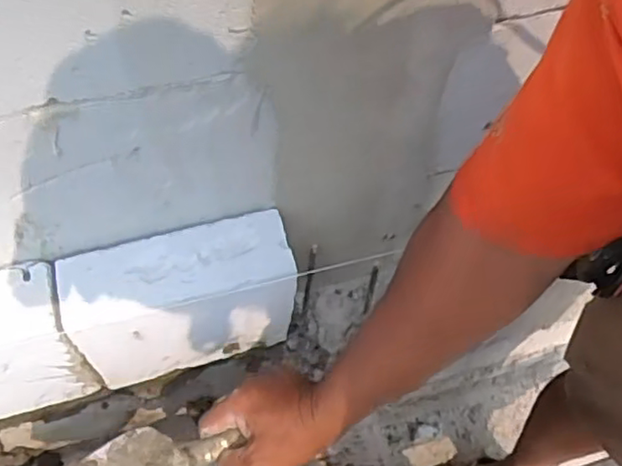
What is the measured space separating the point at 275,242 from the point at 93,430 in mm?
434

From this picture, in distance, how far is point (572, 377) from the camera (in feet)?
2.48

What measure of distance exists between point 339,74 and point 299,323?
0.36m

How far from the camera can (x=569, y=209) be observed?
1.133 feet

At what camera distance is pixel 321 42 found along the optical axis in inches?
19.02

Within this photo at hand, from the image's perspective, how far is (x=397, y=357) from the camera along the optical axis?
0.51 m

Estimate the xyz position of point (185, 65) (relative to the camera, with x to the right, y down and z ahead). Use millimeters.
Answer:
(-93, -124, 464)

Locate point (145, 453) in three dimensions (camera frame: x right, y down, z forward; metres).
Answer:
(-0.141, 0.188, 0.533)

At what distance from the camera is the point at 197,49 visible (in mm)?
456

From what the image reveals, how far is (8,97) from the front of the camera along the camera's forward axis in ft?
1.46

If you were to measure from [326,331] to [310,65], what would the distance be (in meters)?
0.41

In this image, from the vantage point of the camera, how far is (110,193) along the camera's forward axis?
1.828 feet

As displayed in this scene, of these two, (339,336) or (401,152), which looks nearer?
(401,152)

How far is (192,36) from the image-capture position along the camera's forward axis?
0.45 metres

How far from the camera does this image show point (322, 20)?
465 millimetres

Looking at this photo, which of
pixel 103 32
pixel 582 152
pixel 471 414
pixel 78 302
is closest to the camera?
pixel 582 152

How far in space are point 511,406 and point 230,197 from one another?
2.918 ft

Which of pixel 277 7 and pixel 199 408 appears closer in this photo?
pixel 277 7

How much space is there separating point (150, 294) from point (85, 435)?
381mm

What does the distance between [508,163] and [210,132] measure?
25.9 cm

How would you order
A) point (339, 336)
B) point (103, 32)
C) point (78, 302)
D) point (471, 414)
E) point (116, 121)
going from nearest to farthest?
point (103, 32), point (116, 121), point (78, 302), point (339, 336), point (471, 414)

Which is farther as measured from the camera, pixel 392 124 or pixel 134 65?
pixel 392 124

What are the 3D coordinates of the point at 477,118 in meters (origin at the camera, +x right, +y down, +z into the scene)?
(0.166, -0.114, 0.628)
